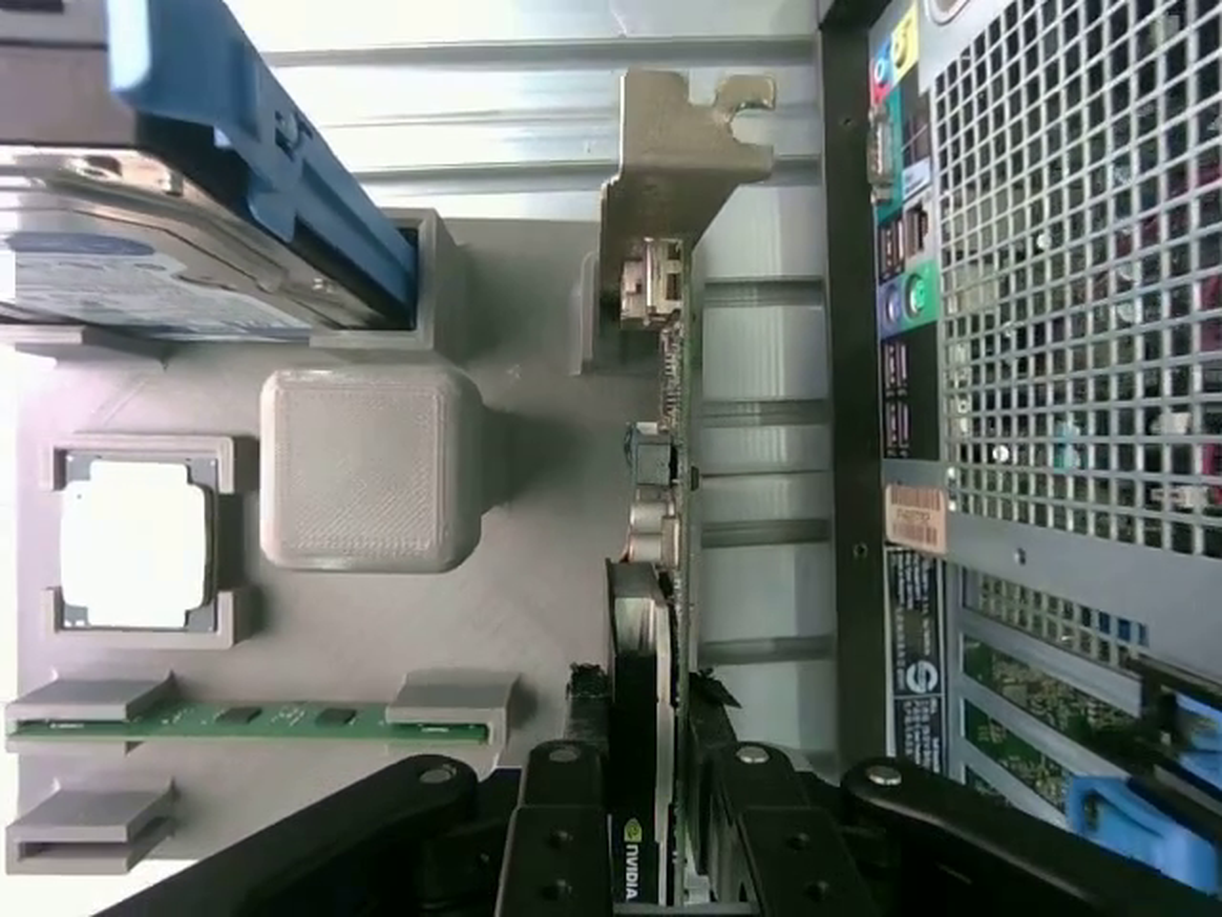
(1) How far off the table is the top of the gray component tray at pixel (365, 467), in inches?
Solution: 5.8 inches
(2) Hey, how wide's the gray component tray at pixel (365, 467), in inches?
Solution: 1.2 inches
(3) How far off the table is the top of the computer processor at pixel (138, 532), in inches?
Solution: 1.0 inches
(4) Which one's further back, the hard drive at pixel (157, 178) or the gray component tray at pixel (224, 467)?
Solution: the gray component tray
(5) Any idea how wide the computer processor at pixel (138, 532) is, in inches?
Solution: 1.8 inches
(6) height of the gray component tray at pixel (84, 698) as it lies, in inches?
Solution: 1.4 inches
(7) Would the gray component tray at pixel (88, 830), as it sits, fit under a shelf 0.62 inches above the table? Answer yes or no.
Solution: no
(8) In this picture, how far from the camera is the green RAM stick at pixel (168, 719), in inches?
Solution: 8.8 inches
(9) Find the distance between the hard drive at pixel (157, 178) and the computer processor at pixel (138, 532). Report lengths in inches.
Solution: 6.3 inches
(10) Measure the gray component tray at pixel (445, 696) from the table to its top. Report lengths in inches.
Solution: 1.3 inches
